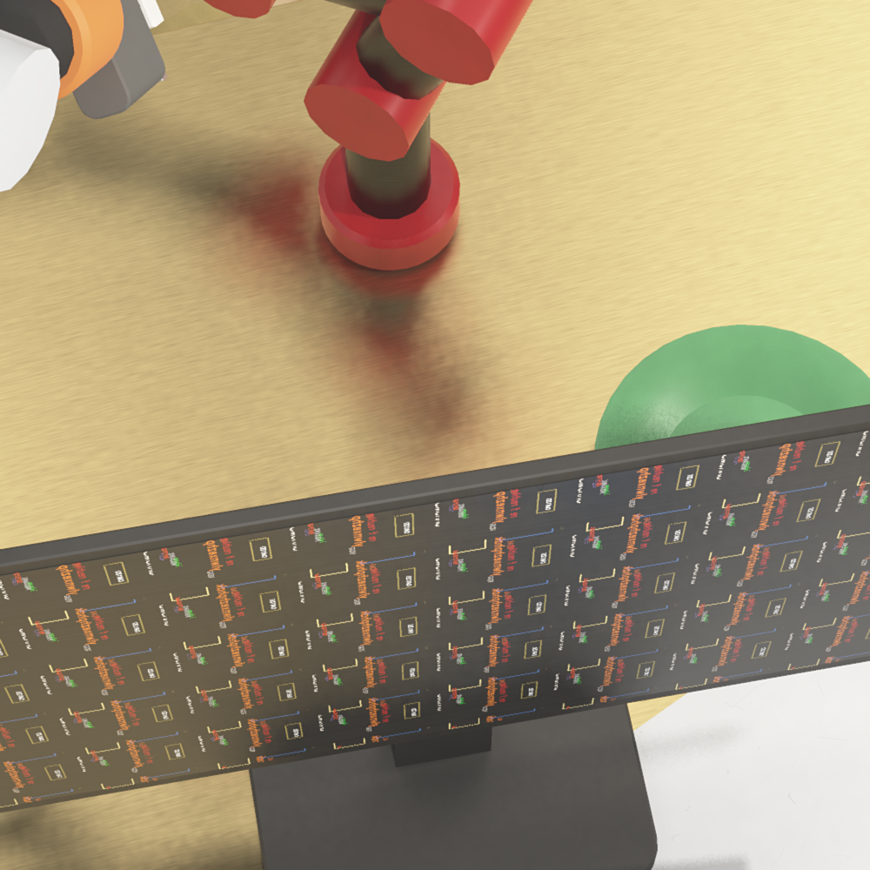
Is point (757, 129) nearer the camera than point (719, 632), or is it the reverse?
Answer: point (719, 632)
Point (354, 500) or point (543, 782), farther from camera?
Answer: point (543, 782)
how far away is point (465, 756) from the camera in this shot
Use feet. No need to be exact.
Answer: 5
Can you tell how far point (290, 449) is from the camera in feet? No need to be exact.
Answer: 5
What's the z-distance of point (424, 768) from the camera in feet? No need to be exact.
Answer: 5
